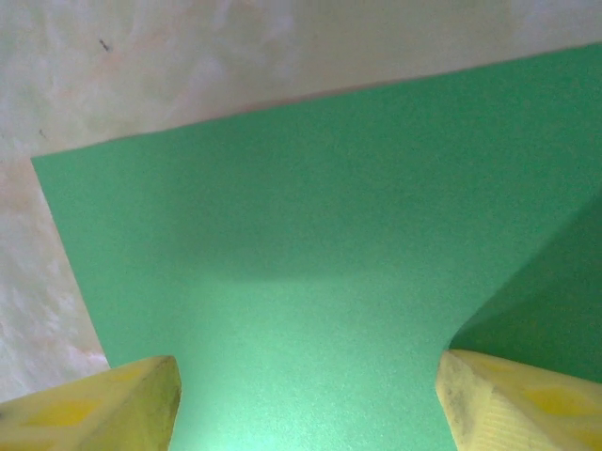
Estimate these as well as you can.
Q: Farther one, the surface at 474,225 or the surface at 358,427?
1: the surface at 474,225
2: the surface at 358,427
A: 2
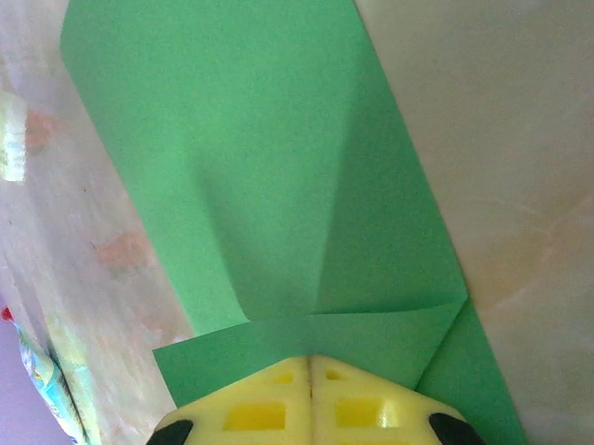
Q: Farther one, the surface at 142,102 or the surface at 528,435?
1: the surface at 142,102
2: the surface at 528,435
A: 1
